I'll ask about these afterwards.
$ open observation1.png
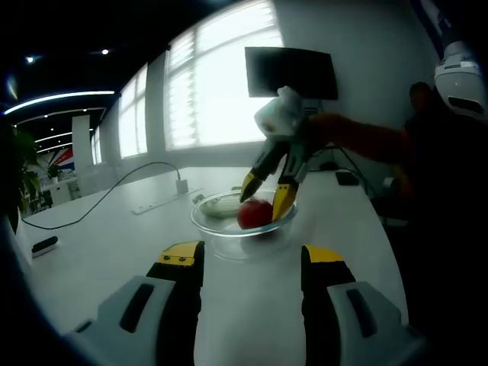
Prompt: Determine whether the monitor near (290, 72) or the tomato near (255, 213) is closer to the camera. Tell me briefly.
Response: The tomato is nearer the lens.

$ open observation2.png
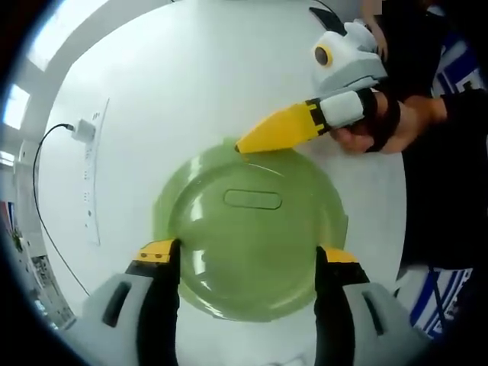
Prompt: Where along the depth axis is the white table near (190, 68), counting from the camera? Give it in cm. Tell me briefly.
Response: Roughly 21.1cm from the viewpoint.

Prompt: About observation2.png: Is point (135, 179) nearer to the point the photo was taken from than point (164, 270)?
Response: No.

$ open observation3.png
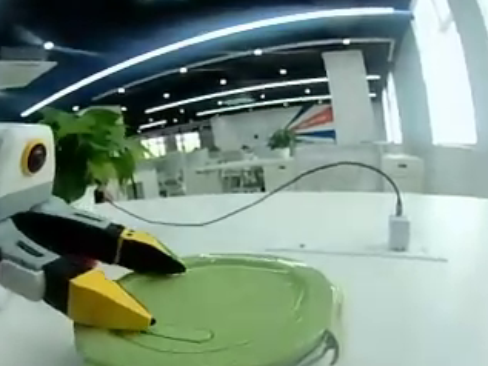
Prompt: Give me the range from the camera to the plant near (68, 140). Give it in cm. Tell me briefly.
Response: Roughly 54.1cm.

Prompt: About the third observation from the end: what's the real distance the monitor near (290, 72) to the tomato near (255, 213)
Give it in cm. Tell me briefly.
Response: roughly 100.1cm

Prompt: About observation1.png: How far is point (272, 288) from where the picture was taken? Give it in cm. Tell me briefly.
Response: I'd estimate 15.3cm.

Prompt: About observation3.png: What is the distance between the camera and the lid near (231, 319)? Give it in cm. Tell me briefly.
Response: 16.6cm from the camera.

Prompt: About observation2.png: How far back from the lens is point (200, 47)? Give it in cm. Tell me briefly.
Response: About 21.8cm from the camera.

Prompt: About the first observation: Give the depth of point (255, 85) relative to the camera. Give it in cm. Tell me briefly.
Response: About 87.2cm.

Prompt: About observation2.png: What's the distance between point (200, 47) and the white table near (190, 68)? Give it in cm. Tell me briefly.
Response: They're about 6.2cm apart.

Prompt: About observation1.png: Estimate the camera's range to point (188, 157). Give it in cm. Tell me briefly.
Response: Looks like 198.3cm.

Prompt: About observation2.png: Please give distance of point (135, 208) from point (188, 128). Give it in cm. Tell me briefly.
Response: That's roughly 13.8cm.

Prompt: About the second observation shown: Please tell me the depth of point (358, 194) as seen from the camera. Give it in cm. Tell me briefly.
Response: About 19.1cm.

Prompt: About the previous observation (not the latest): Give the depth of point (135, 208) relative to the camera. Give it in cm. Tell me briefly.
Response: I'd say 18.6cm.

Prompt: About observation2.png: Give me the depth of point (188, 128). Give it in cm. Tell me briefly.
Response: Roughly 19.9cm from the viewpoint.

